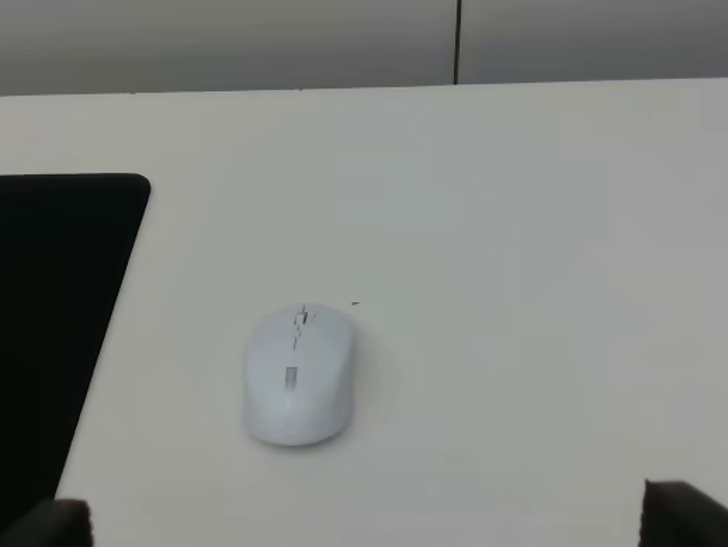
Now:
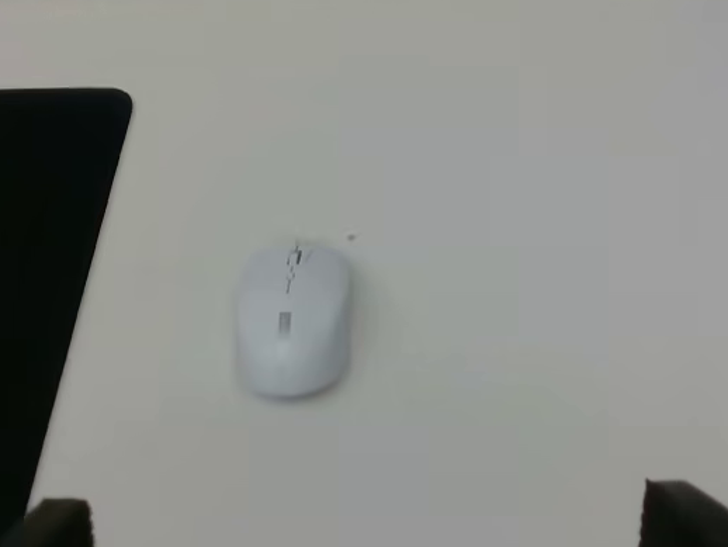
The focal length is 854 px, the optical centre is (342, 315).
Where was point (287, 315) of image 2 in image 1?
[293, 370]
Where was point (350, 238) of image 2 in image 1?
[354, 303]
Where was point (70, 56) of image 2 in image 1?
[94, 146]
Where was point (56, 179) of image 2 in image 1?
[78, 252]
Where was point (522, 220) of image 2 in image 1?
[514, 287]
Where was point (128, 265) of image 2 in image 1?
[143, 328]
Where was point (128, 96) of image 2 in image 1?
[147, 180]
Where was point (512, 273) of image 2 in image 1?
[506, 334]
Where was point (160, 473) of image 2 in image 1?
[171, 520]
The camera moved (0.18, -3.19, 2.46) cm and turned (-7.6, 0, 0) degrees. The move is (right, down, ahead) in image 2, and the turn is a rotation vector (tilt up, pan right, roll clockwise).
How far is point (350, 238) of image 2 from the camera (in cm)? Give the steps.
Match in image 1: (354, 303)
Lens distortion: small
Without the rotation = (354, 303) rotated by (7.6, 0, 0) degrees = (354, 189)
Shift in y = 189 - 238 = -49 px
Pixels from centre = 189 - 315 = -126 px
Depth = (focal length × move down - pixels from centre × move ahead) / shift = (854 × (-3.19) - (-126) × 2.46) / (-49) = (-2724.26 - (-309.96)) / (-49) = -2414.3 / (-49) = 49.3 cm
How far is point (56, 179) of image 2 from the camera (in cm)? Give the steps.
Match in image 1: (78, 252)
Lens distortion: small
Without the rotation = (78, 252) rotated by (7.6, 0, 0) degrees = (73, 136)
Shift in y = 136 - 179 = -43 px
Pixels from centre = 136 - 315 = -179 px
Depth = (focal length × move down - pixels from centre × move ahead) / shift = (854 × (-3.19) - (-179) × 2.46) / (-43) = (-2724.26 - (-440.34)) / (-43) = -2283.92 / (-43) = 53.1 cm
